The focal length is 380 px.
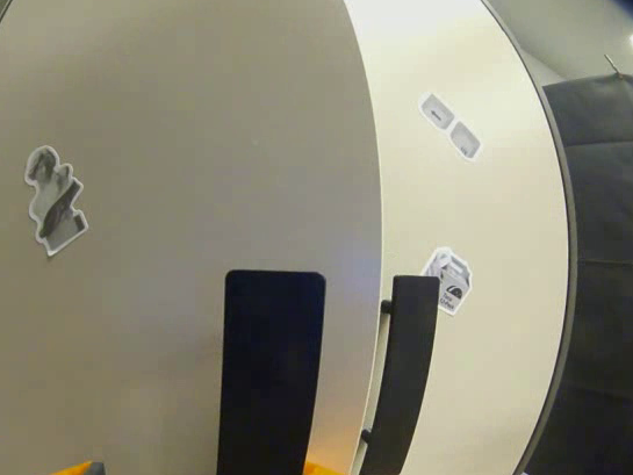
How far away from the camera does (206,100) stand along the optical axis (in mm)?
150

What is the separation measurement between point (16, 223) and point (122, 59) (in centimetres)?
11.2

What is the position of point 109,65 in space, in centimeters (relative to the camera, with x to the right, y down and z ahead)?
(-9.4, -10.7, 15.2)

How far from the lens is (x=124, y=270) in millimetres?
141

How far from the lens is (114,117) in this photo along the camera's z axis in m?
0.15

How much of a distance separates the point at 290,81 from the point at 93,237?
11.8 cm

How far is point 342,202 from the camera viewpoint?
14.3cm

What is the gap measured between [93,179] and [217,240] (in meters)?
0.07

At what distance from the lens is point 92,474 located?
9.3 centimetres

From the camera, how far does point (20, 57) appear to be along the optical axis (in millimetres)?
152

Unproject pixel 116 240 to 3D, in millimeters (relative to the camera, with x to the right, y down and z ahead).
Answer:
(-84, 0, 142)

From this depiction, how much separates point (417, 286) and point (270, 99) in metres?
0.12

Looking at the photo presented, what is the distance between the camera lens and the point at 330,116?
0.484ft

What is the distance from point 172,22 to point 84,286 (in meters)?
0.16

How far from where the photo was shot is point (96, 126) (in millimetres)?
148

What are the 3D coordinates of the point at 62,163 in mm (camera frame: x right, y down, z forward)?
(-117, -46, 145)

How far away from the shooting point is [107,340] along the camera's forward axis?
137 millimetres
